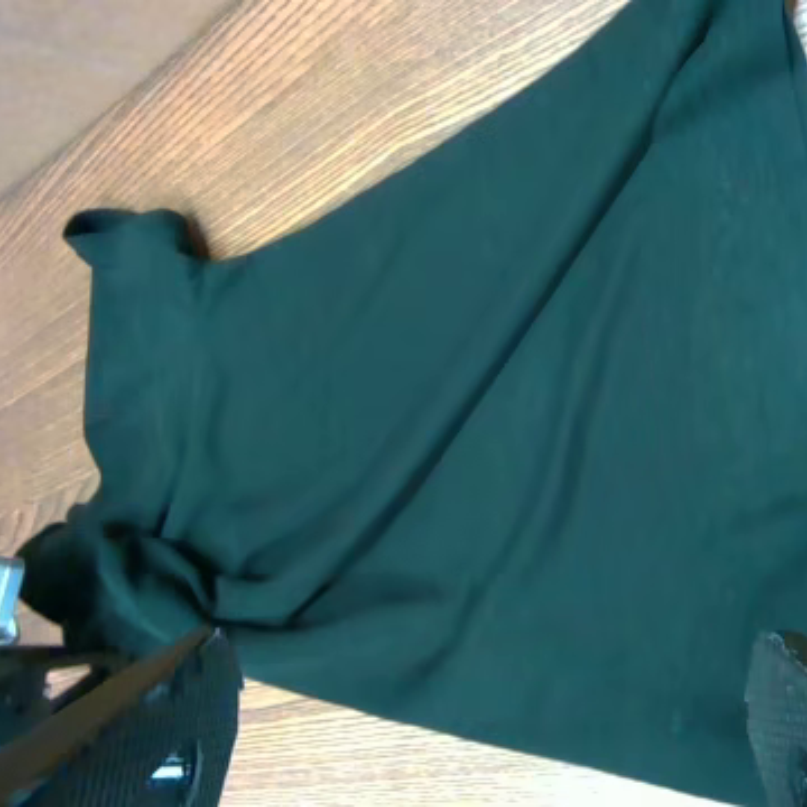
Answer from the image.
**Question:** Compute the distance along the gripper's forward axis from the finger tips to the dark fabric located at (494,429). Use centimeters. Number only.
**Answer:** 28.2

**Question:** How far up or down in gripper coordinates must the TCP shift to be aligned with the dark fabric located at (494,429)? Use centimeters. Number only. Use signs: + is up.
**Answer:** -10.7

